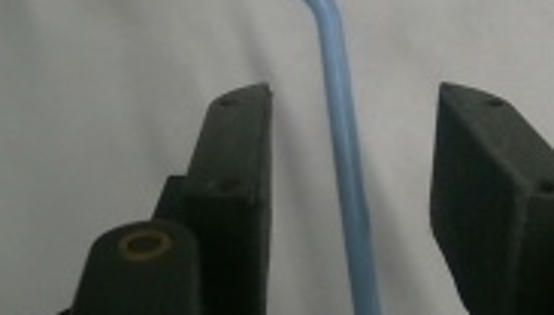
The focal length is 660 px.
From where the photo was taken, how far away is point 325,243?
0.484 ft

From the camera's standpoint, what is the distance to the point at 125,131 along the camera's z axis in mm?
154

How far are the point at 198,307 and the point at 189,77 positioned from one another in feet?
0.319

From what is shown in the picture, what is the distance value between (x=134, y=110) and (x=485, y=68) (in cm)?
8.3

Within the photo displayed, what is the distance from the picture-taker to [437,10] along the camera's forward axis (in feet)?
0.504

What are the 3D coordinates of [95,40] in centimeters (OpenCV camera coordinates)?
(-4.4, -2.8, 15.8)

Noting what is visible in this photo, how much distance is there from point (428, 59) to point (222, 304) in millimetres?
93

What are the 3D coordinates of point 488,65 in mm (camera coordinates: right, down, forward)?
(49, -22, 151)

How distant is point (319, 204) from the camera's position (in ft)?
0.488

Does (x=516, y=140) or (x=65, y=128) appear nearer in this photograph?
(x=516, y=140)

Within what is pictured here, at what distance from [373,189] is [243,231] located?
76 mm

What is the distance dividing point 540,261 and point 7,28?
0.442ft

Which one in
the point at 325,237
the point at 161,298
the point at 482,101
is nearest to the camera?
the point at 161,298

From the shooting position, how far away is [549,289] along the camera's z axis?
7.6cm

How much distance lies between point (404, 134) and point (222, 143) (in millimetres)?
71

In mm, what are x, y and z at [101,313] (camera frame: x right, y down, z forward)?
(-16, 14, 63)

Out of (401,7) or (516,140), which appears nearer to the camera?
(516,140)

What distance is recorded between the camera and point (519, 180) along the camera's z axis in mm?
75

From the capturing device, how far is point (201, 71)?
155 mm

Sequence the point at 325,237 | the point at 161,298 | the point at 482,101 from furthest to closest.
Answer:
the point at 325,237
the point at 482,101
the point at 161,298

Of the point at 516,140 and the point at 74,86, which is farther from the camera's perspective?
the point at 74,86

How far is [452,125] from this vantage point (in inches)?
3.67

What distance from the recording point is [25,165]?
0.154m
